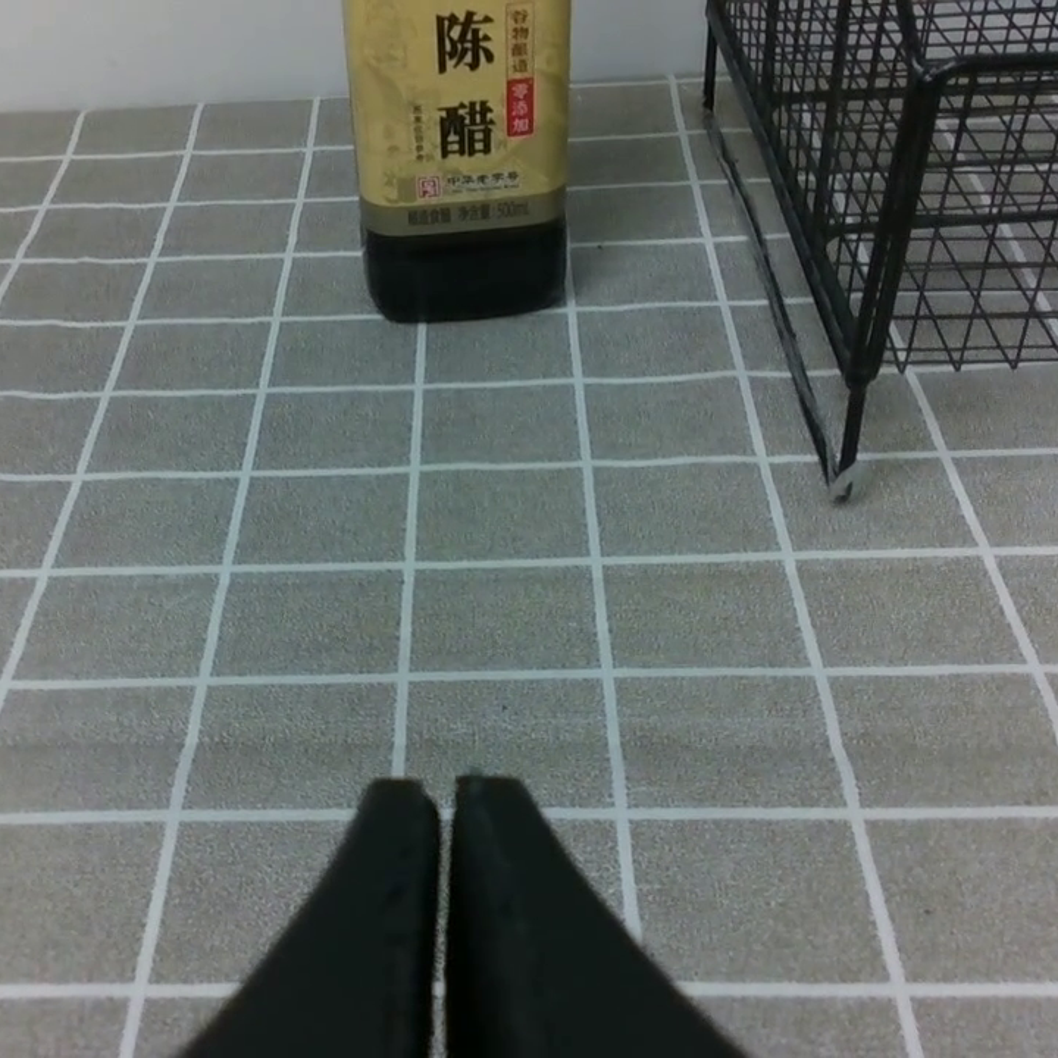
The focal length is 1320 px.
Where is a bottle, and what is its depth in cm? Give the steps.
Position in the image: (457, 60)
Edges: (356, 160), (566, 160)
Apparent span = 566 - 356 = 210 px
Real span ≈ 6.1 cm
Depth = focal length · real span / apparent span = 1320 · 6.1 / 210 = 38.3 cm
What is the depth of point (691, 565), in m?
0.34
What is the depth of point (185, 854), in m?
0.28
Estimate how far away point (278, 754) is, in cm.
29.7
